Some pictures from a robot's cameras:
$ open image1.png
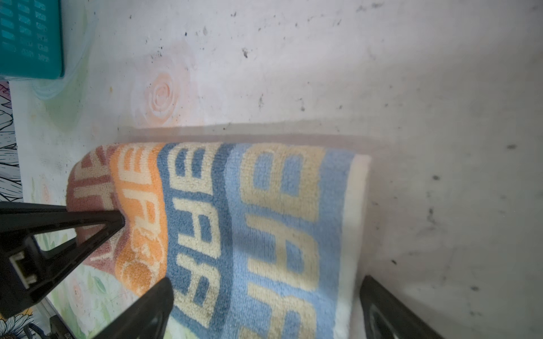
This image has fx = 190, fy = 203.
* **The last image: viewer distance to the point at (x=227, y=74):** 5 inches.
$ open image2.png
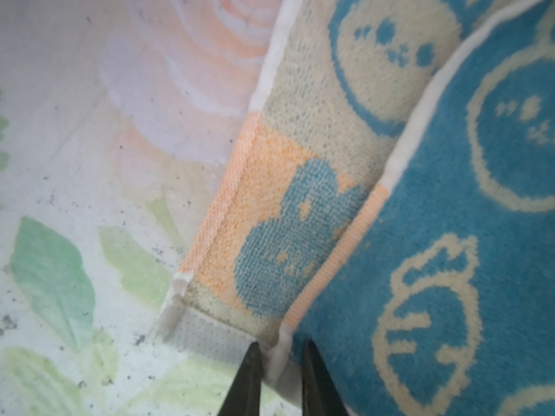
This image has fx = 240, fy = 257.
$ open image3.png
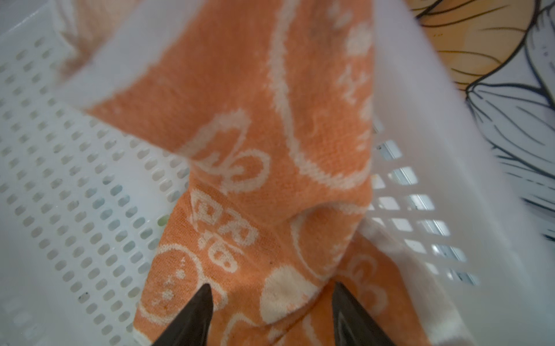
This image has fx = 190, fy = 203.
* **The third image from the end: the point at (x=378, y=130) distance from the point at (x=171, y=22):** 6 inches.
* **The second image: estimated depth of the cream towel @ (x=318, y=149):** 3 inches.
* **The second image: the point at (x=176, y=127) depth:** 3 inches.
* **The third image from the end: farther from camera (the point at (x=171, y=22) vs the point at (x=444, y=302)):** The point at (x=171, y=22).
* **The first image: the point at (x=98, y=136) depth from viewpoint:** 9 inches.
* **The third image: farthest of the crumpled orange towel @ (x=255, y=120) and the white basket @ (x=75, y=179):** The white basket.
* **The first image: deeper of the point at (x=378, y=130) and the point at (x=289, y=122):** The point at (x=289, y=122).
